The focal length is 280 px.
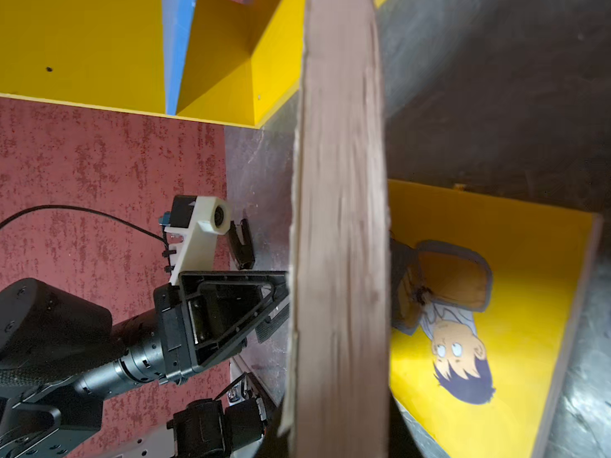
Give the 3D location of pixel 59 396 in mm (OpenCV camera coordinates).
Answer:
(-197, 126, 255)

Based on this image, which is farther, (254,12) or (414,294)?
(254,12)

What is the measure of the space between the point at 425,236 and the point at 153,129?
30.24 inches

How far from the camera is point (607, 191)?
105 millimetres

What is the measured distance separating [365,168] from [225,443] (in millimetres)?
513

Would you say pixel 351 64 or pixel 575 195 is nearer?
pixel 351 64

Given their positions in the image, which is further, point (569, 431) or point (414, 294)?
point (414, 294)

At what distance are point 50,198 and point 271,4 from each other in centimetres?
61.2

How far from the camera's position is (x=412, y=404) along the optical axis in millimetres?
194

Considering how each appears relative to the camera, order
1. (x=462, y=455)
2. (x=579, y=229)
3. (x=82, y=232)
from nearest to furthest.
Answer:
(x=579, y=229)
(x=462, y=455)
(x=82, y=232)

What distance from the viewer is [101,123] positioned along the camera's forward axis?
695mm

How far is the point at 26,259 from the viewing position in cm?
64.3

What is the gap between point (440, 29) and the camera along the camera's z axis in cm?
16.9

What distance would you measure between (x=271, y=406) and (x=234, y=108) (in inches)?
18.69

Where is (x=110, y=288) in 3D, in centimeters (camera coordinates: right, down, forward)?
(-44.5, 12.7, 70.7)

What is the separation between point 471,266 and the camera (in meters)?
0.149

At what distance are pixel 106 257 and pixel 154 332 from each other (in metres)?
0.565

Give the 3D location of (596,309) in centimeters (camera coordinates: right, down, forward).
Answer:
(12.7, 3.3, 11.1)

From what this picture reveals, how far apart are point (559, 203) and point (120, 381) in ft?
1.081

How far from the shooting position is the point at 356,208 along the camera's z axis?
0.060 metres

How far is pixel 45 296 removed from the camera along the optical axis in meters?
0.218

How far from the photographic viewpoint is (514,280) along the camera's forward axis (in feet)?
0.421

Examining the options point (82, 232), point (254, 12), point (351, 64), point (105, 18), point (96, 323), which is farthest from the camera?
point (82, 232)
